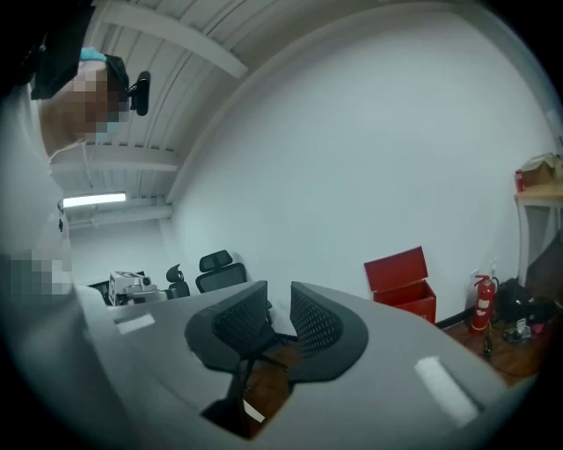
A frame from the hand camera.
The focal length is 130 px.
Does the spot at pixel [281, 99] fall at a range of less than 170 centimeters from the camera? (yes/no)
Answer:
yes
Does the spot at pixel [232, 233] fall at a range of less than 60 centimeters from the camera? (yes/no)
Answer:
no
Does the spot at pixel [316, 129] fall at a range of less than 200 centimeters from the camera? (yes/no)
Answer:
yes
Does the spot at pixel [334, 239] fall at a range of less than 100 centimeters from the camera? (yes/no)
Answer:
yes
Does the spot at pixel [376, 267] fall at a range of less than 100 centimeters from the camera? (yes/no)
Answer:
yes
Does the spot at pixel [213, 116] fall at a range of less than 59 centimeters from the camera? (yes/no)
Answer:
no
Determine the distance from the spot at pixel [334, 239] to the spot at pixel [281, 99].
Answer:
~100.1 centimeters
